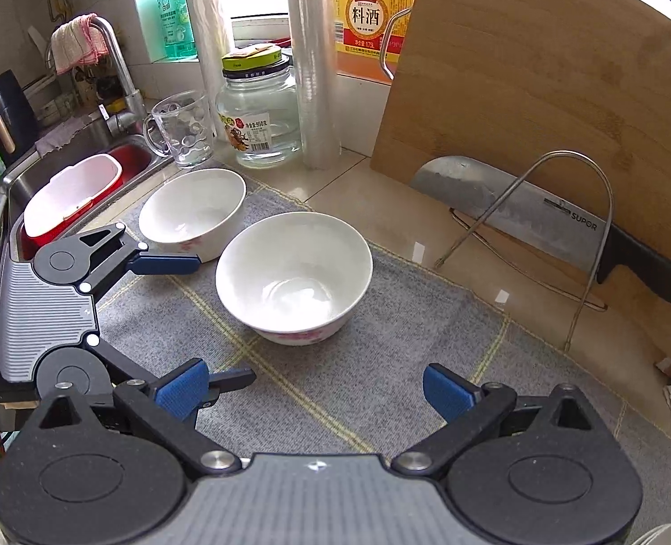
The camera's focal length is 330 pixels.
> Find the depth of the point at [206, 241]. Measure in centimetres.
About 26.6cm.
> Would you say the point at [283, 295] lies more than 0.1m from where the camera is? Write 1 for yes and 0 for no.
1
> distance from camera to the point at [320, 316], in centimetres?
Close to 25.4cm.
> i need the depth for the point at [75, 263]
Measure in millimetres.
About 157mm.
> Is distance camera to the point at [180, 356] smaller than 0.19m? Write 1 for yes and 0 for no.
0
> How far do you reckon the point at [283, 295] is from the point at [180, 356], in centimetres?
Best guess: 9.9cm.
